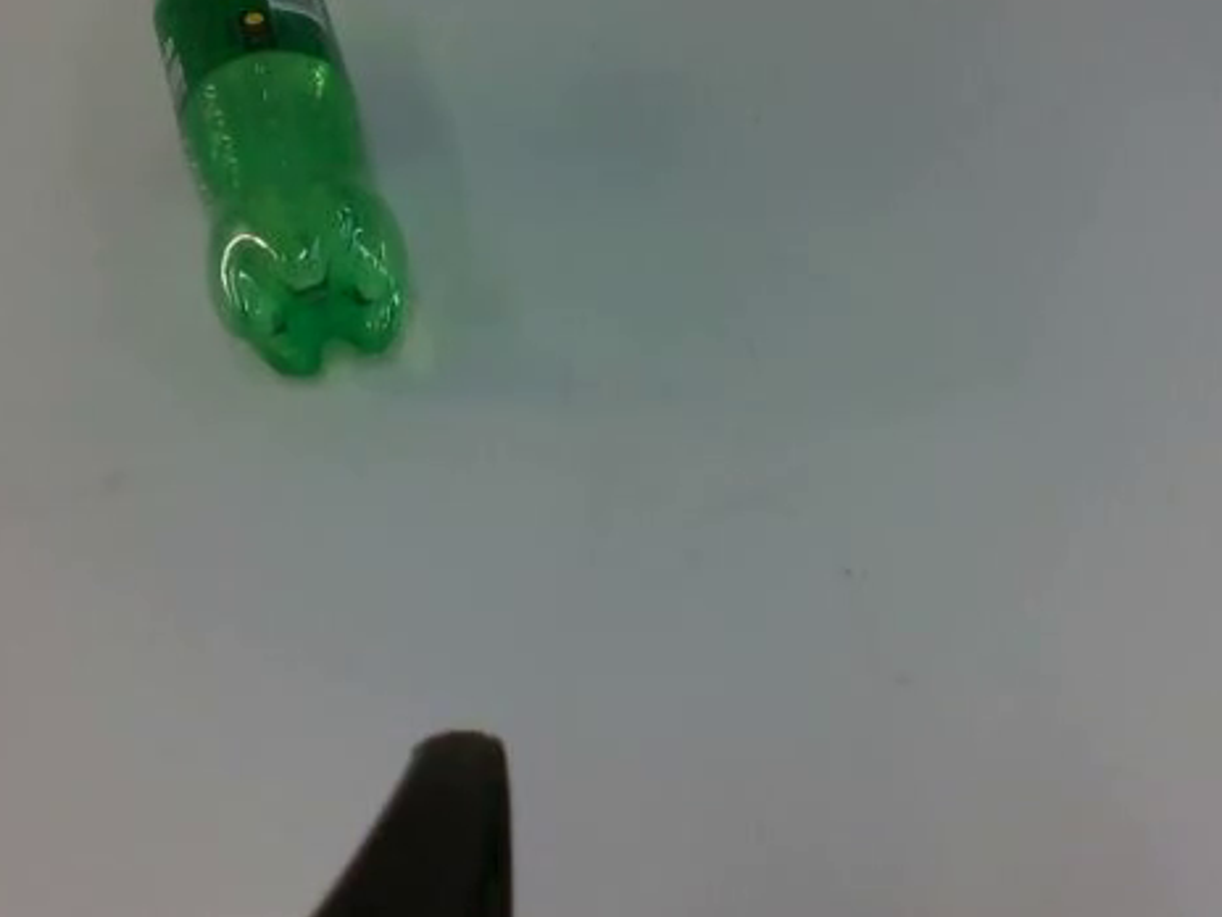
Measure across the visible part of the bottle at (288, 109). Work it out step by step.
Real size ≈ 5.6 cm
Edges: (184, 142), (350, 91)
Size in the image = √((350 - 184)² + (142 - 91)²) = 174 px
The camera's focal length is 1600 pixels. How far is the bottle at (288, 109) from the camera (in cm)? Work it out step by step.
Depth = focal length × real size / size in the image = 1600 × 5.6 / 174 = 51.5 cm
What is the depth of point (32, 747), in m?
0.44
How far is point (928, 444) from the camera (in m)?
0.49
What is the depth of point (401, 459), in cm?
49.4
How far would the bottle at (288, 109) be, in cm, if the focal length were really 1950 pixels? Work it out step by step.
Depth = focal length × real size / size in the image = 1950 × 5.6 / 174 = 62.8 cm
